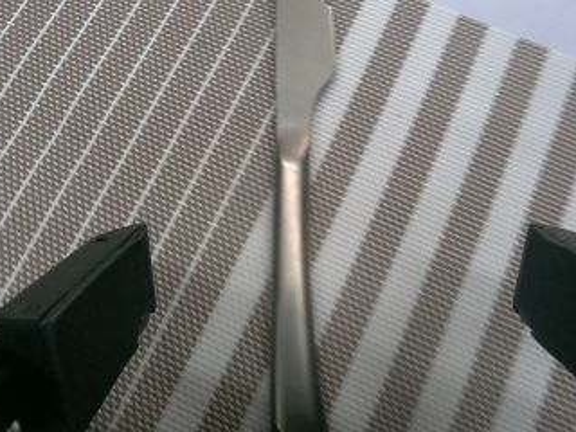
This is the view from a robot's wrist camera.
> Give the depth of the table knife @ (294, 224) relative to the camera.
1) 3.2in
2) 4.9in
2) 4.9in
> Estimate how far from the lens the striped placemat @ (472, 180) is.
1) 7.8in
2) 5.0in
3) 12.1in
2) 5.0in
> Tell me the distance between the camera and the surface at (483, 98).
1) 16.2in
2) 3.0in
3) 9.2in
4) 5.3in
4) 5.3in
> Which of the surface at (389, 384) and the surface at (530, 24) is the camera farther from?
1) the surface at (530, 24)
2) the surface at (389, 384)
1) the surface at (530, 24)
